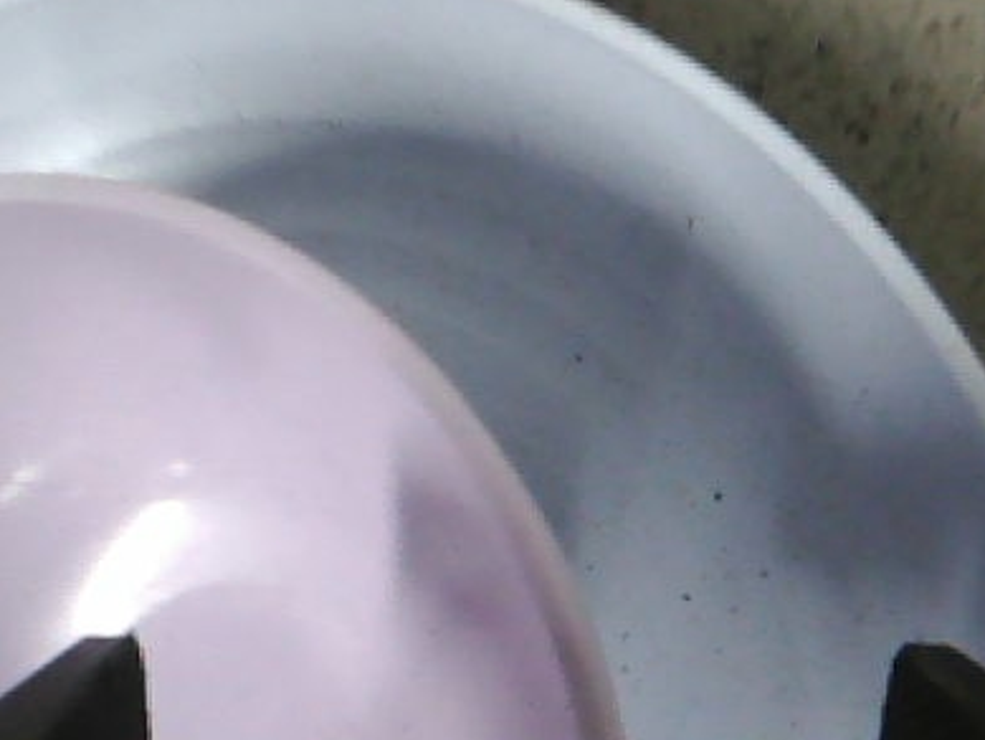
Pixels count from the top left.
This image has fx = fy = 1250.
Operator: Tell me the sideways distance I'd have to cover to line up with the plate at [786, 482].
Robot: 3.1 cm right.
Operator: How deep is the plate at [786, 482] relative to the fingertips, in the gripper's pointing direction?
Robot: 3.2 cm.
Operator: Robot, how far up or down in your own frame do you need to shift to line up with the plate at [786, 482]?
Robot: 1.2 cm up.
